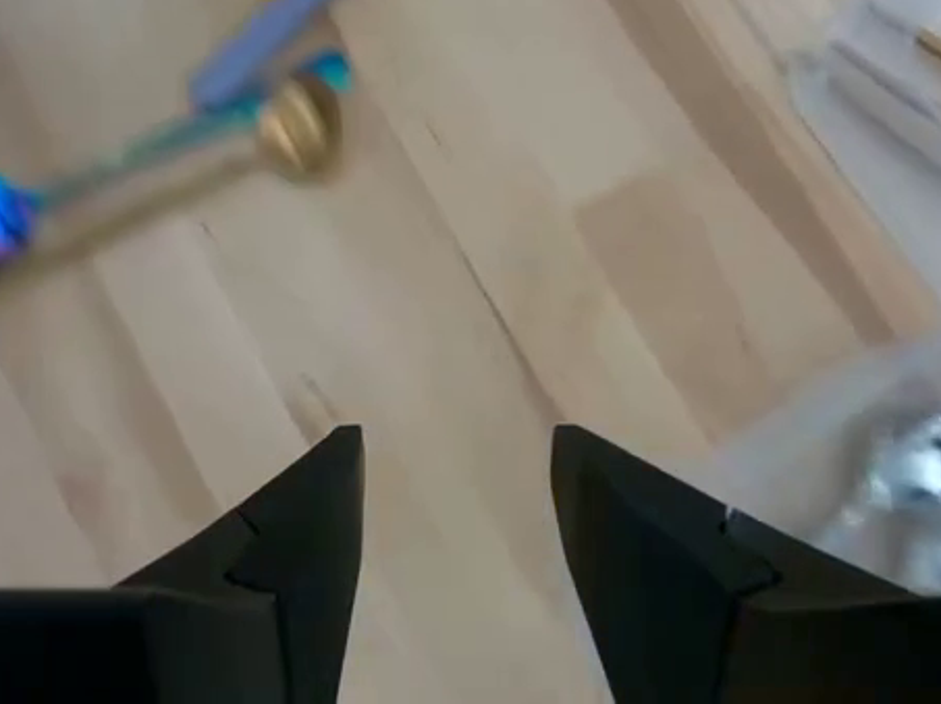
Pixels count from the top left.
What's the spacing between the jaw tips and the pale lilac handle (cm)? Number only.
=> 22
What's the spacing between the jaw tips and the silver spoon at (923, 462) (cm)? Number only.
=> 22
